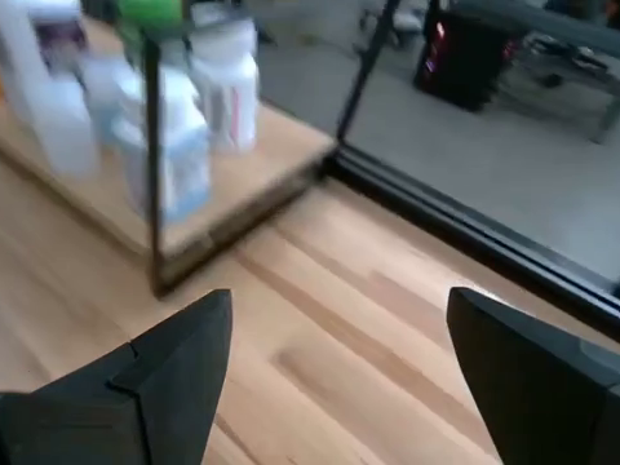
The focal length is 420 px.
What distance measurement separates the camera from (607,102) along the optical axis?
2865mm

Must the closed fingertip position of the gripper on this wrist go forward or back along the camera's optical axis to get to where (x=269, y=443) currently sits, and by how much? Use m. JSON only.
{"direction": "forward", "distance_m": 0.109}

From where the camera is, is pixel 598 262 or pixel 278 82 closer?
pixel 598 262

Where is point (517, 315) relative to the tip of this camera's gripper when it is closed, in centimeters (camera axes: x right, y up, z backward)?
(3.3, 0.1, 2.4)

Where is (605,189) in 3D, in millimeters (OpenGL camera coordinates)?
(1453, 212, -2047)

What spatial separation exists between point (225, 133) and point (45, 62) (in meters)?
0.128

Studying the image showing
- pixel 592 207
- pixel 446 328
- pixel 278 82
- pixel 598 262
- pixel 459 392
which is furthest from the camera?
pixel 278 82

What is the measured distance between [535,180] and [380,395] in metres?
2.091

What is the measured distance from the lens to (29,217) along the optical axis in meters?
0.312

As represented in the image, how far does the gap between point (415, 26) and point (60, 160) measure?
3.387 meters

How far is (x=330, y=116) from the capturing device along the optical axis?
7.317 feet

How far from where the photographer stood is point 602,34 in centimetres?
213.8

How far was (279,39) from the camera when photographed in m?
2.976

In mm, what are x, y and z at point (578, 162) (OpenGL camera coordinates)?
(1428, 375, -2217)

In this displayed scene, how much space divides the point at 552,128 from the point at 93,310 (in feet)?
9.142

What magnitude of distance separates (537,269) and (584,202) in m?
1.961

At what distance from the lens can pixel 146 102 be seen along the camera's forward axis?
6.44 inches

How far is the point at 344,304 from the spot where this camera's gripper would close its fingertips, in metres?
0.187

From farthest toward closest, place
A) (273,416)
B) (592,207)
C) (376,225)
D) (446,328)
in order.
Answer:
(592,207), (376,225), (446,328), (273,416)

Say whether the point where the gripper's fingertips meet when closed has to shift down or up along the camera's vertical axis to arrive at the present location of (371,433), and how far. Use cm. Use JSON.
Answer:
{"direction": "down", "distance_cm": 9.3}

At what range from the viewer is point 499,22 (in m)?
2.256

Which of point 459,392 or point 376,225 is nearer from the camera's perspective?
point 459,392

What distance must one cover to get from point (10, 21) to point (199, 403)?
11.63 inches

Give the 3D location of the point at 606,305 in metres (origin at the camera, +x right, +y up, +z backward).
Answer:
(0.219, -0.054, -0.307)

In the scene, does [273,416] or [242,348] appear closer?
[273,416]

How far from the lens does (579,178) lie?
208.6 cm

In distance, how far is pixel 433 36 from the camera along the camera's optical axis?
8.156ft
